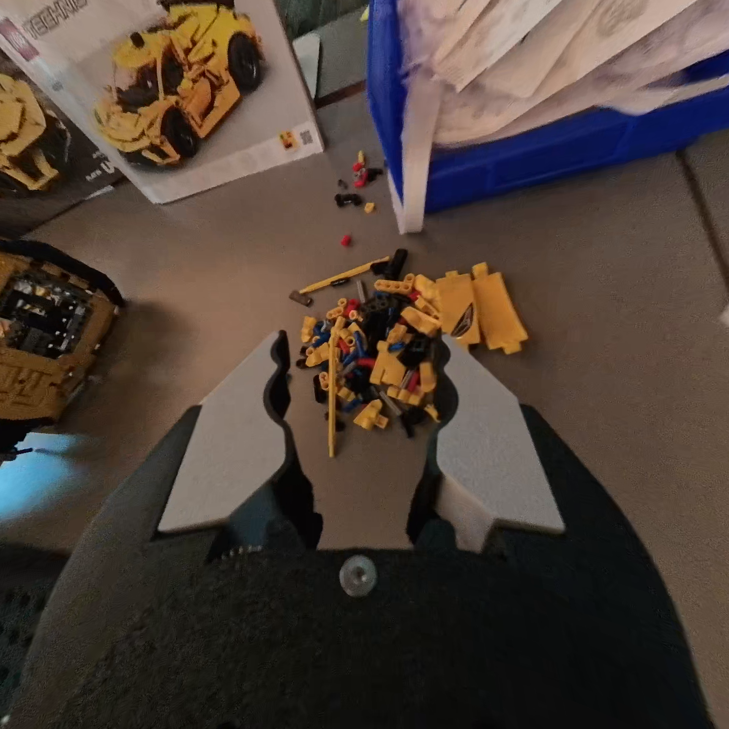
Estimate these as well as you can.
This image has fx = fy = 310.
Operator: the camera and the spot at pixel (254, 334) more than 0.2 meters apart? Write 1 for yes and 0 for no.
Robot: 1
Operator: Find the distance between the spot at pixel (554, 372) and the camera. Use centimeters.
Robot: Roughly 19.5 centimeters from the viewpoint.
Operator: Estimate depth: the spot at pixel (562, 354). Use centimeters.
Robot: 19.7 centimeters or so.
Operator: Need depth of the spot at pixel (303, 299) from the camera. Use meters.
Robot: I'd estimate 0.281 meters.
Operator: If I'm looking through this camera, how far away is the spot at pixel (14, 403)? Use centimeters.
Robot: It's 28.8 centimeters away.
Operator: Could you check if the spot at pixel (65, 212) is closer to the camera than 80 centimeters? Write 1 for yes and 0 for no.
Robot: 1
